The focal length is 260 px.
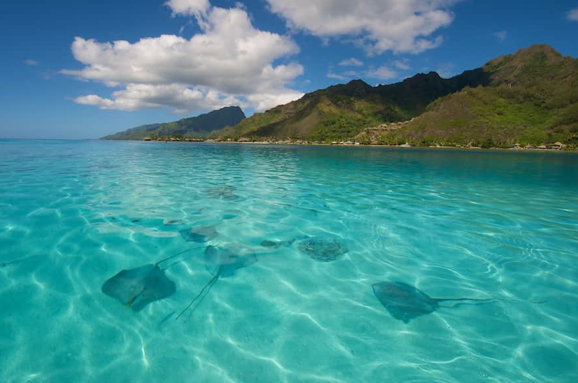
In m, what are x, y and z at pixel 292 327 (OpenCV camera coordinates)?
(0.04, 2.17, 4.23)

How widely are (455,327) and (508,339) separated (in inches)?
26.6

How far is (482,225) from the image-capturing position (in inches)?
372

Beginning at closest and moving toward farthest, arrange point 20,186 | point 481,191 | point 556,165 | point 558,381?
point 558,381
point 20,186
point 481,191
point 556,165

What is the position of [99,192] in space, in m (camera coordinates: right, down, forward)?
(-9.15, 0.07, 12.12)

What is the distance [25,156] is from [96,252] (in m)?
39.5

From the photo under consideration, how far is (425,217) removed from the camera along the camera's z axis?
33.9 feet

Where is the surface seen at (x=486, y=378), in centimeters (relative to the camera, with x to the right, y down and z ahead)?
(246, 236, 353)

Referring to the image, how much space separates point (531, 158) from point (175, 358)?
7343cm

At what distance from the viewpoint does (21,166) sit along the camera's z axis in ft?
68.9

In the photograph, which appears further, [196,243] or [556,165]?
[556,165]

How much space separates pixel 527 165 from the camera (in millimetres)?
38327

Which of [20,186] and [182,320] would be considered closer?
[182,320]

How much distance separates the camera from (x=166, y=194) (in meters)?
12.5

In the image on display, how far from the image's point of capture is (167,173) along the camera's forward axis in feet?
66.7

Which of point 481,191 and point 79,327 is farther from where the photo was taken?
point 481,191

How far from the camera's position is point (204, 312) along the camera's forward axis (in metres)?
4.43

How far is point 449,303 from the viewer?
4.96 m

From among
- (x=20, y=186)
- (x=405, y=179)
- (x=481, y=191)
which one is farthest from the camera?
(x=405, y=179)

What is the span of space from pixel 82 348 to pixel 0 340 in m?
1.21

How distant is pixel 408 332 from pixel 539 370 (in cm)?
152

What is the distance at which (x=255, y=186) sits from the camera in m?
15.7

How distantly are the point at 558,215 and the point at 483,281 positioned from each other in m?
8.83
